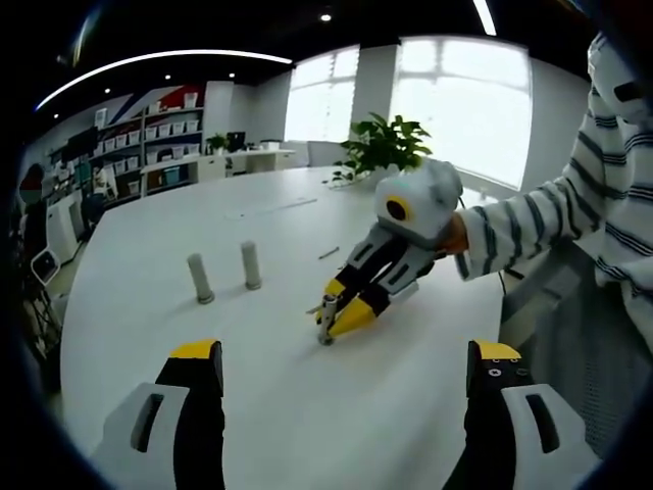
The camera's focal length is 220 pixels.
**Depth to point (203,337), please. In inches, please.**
7.6 inches

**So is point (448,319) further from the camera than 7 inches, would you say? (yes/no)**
yes

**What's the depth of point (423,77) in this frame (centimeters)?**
189.0 centimeters

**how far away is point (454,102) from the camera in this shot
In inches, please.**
71.3 inches

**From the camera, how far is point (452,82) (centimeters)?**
170.2 centimeters

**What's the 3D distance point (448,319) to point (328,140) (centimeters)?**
360.0 centimeters

